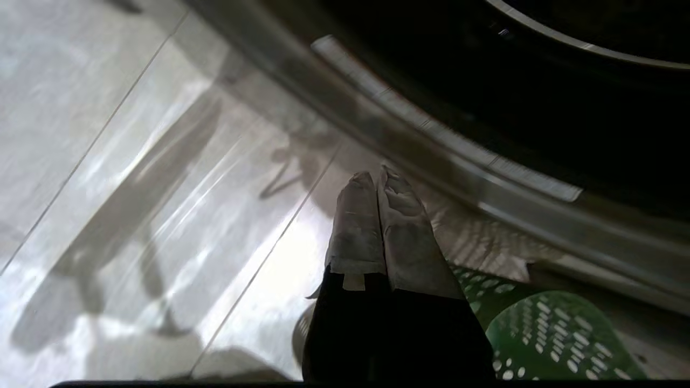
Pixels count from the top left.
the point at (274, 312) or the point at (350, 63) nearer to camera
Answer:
the point at (350, 63)
